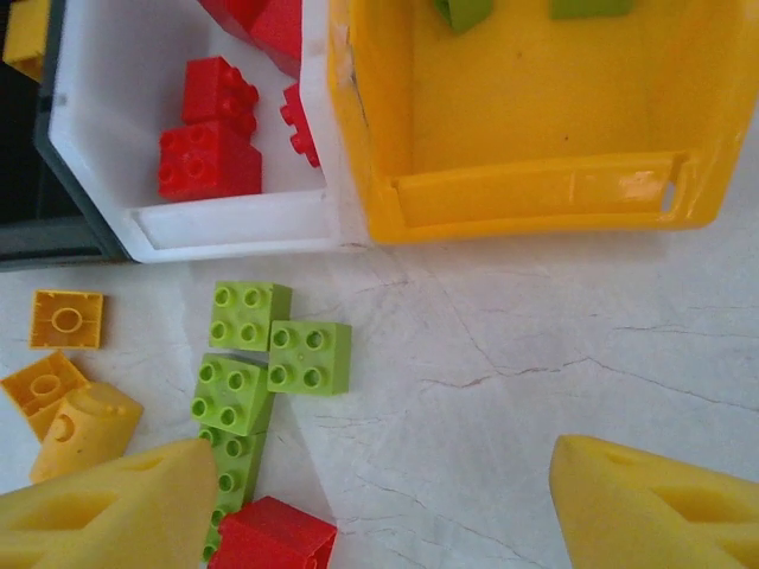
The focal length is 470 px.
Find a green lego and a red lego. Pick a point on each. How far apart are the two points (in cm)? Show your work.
Green lego: pixel (310, 358), depth: about 20.2 cm
Red lego: pixel (209, 162), depth: about 20.5 cm
Offset in the image plane: about 9.7 cm
Depth offset = 20.5 - 20.2 = 0.3 cm
Straight-line distance = sqrt(offset in the image plane^2 + depth offset^2) = sqrt(9.7^2 + 0.3^2) = 9.7 cm
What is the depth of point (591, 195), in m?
0.16
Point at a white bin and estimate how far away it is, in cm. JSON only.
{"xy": [125, 50], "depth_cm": 20.9}
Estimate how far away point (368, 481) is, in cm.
20.6
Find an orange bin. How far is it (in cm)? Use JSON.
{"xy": [525, 123], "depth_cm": 20.3}
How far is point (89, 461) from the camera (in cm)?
22.8
